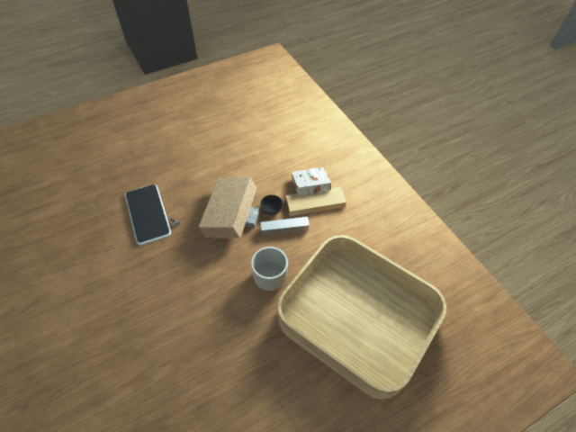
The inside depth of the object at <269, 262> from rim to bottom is 0.054 m.
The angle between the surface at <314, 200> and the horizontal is 0 degrees.
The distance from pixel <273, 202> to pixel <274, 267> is 0.171 m.
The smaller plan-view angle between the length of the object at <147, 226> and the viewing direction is 24 degrees.
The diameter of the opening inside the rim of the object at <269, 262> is 0.065 m.
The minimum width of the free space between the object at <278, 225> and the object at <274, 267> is 0.064 m.
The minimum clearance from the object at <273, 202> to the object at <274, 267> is 0.110 m.
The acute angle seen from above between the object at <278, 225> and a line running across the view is 8 degrees.
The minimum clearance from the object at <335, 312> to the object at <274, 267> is 0.023 m.
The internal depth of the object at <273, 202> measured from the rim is 0.018 m.
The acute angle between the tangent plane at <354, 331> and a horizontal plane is 0 degrees.
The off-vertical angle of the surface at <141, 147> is 90 degrees.
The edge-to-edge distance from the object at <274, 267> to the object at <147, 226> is 0.207 m.
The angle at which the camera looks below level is 55 degrees.
